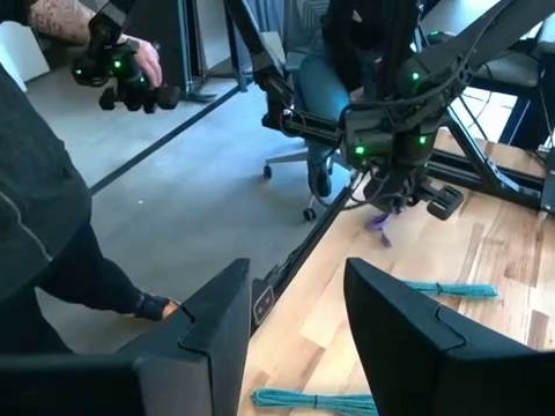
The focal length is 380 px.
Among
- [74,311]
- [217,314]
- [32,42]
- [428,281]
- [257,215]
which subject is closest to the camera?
[217,314]

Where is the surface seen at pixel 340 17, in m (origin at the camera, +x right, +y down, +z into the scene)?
(0.236, -0.716, 1.410)

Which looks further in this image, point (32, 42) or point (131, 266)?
point (32, 42)

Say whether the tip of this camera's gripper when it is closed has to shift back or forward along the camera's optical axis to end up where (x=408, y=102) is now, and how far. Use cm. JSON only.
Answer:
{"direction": "forward", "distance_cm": 36.3}

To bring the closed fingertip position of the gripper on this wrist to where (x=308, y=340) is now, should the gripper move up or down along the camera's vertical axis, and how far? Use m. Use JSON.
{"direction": "down", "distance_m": 0.162}

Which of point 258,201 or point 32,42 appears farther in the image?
point 32,42

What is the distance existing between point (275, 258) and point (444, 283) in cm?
114.2

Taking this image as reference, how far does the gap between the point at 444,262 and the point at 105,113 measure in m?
2.741

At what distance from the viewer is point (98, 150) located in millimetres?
2372

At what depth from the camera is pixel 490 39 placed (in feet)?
1.455

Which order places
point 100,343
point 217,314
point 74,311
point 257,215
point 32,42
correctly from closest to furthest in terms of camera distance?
point 217,314 < point 100,343 < point 74,311 < point 257,215 < point 32,42

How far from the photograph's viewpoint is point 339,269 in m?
0.595

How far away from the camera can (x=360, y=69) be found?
1473 mm

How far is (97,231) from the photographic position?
1.842 meters

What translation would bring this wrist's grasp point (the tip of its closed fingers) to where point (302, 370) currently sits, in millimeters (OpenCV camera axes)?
(24, 190, 371)

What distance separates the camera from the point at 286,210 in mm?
1898

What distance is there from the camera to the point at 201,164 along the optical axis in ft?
7.300

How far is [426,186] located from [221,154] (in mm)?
1823

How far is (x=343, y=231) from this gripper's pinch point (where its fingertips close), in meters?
0.553

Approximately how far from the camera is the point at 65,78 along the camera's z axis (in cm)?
324.8

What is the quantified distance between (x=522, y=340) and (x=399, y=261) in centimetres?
18.8

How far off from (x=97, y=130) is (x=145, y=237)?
1.192 meters

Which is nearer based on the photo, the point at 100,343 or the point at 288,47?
the point at 100,343

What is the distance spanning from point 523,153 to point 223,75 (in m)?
2.754

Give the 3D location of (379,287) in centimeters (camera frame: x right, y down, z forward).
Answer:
(2.3, 1.8, 8.4)

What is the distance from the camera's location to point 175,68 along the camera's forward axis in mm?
2801

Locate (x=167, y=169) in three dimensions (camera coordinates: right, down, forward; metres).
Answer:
(-0.656, -0.229, 2.201)
